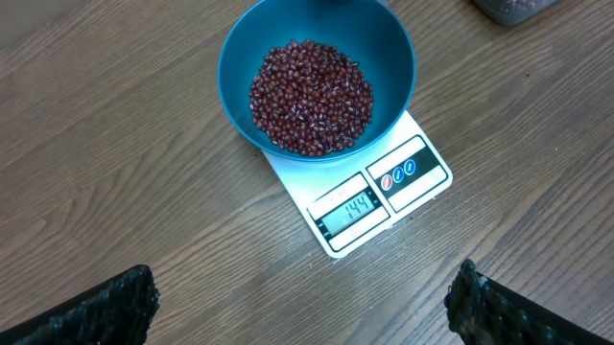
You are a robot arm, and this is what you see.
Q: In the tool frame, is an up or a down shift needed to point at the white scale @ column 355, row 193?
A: down
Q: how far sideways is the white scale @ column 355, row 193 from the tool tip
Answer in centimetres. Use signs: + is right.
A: 4.8
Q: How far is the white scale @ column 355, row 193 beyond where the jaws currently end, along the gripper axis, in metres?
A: 0.207
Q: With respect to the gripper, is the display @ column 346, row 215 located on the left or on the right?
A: right
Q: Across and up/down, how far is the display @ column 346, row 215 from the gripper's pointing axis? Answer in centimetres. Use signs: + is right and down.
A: [3.9, 10.4]
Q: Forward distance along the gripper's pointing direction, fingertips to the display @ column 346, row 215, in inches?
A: 7.6
